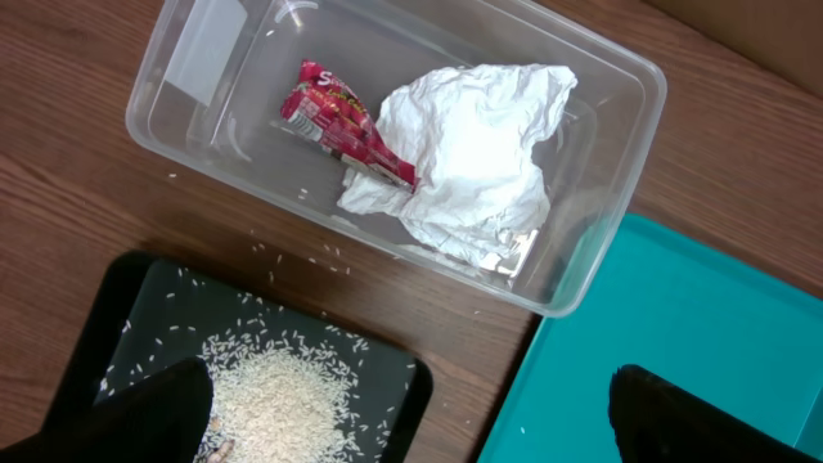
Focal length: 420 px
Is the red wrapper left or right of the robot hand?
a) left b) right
a
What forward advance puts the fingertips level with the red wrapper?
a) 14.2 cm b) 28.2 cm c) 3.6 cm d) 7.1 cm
b
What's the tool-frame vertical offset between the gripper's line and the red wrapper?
Up by 1.0 cm.
